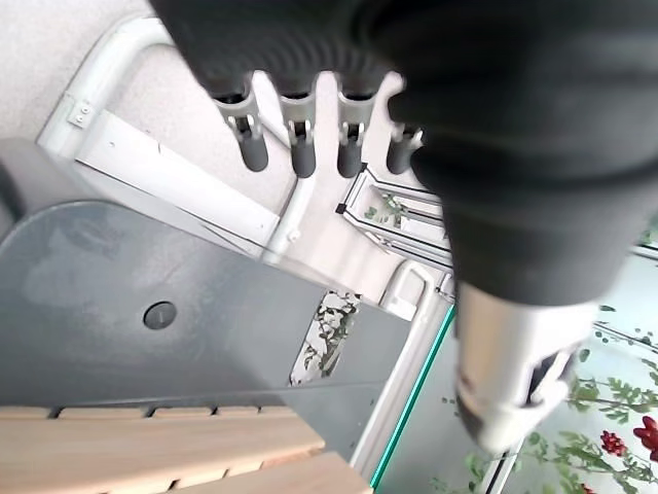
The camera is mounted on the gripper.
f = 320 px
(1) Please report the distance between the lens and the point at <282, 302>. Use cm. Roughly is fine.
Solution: 36 cm
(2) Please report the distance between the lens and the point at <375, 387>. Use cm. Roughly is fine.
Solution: 65 cm
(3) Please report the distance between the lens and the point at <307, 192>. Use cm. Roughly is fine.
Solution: 91 cm
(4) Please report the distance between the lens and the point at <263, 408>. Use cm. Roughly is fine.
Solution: 38 cm
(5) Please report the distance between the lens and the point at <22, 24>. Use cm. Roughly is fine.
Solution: 42 cm
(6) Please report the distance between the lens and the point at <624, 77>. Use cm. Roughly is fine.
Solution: 4 cm
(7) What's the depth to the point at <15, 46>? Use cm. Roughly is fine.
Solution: 42 cm
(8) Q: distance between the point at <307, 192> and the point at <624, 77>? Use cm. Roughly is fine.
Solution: 90 cm
